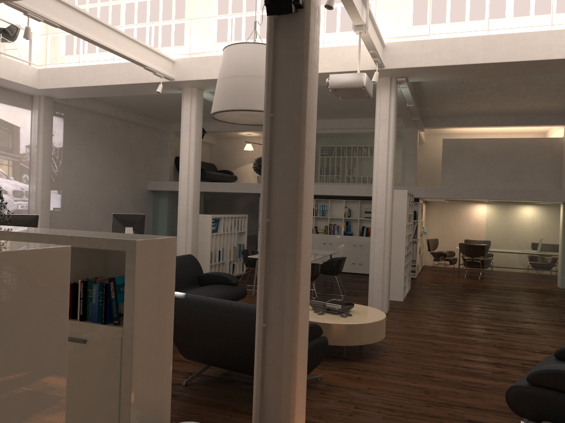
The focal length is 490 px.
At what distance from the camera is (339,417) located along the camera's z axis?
16.9ft

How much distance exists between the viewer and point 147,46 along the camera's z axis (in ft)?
33.5

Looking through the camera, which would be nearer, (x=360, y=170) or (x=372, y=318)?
(x=372, y=318)

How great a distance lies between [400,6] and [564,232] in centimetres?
855

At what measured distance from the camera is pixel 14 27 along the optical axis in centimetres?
1197

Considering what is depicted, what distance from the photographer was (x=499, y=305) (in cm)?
1173

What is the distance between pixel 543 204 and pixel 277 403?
13.0 metres

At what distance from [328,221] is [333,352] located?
997 centimetres

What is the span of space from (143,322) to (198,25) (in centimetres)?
1022

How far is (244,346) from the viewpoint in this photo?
206 inches

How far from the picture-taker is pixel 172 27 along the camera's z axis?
496 inches

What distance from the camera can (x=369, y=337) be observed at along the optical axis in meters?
7.05

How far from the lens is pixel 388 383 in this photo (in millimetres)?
6208

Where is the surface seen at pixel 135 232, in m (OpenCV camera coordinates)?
(-4.16, 0.59, 13.85)

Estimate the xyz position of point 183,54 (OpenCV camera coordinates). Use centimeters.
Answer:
(-227, -362, 1123)

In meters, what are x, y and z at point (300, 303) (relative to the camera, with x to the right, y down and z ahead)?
(0.16, 0.83, 4.40)

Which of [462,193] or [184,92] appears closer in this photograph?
[184,92]

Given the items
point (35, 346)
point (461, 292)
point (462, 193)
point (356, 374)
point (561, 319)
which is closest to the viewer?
point (35, 346)

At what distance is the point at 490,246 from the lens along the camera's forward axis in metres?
15.1

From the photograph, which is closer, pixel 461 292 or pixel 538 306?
pixel 538 306

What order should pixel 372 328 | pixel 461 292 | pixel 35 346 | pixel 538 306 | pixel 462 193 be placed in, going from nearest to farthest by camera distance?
pixel 35 346, pixel 372 328, pixel 538 306, pixel 461 292, pixel 462 193

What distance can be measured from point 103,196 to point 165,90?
581 cm

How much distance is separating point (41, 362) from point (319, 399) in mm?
3609
